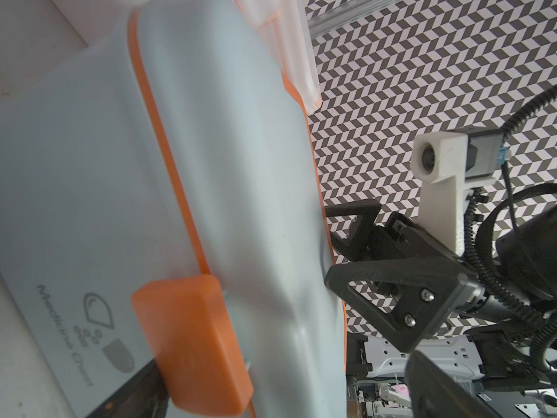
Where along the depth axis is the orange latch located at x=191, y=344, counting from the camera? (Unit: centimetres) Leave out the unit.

6.9

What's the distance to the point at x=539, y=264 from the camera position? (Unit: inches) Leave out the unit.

6.7

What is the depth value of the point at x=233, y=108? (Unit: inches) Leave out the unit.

2.9

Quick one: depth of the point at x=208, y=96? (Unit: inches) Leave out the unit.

2.7

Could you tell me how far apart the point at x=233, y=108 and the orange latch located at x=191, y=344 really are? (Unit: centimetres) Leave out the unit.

6.9

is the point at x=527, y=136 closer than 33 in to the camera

yes

